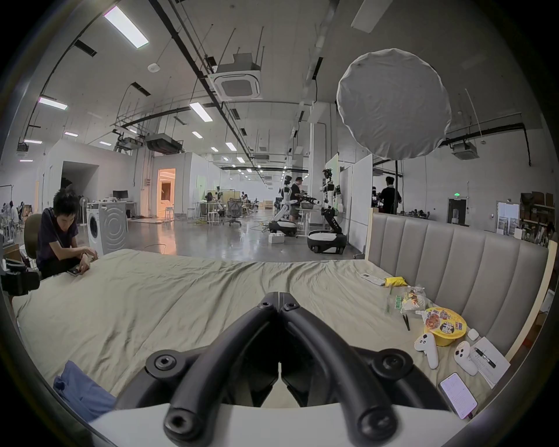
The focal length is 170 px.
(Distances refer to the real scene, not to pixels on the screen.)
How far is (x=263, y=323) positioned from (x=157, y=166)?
863.2cm

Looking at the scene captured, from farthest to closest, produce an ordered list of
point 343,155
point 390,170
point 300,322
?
1. point 390,170
2. point 343,155
3. point 300,322

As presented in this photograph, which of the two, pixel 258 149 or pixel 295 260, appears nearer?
pixel 295 260

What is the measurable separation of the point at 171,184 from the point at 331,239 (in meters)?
7.22

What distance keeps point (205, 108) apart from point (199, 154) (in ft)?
12.95

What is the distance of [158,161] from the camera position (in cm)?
598.3

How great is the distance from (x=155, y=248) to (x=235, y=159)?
5856 millimetres

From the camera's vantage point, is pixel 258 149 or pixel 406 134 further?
pixel 258 149

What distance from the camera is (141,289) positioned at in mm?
522

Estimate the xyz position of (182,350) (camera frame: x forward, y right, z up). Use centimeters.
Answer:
(30.2, -25.8, -33.7)

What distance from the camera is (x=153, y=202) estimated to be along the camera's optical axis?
6.04 m

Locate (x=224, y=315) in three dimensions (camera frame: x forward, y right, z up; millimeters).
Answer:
(492, -188, -316)

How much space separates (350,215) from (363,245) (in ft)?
3.05

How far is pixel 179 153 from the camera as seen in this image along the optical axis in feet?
20.25

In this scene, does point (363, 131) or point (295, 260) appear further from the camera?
point (295, 260)

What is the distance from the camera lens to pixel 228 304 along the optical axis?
56.0cm

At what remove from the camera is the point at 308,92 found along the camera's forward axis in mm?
4083

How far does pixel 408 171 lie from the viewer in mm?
5831

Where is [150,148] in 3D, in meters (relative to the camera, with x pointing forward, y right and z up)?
(5.165, -5.526, 3.207)

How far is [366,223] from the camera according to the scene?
2.59 meters

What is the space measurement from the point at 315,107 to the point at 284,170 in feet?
11.56

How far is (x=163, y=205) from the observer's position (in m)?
6.34

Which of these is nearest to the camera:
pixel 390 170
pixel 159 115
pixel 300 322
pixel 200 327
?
pixel 300 322
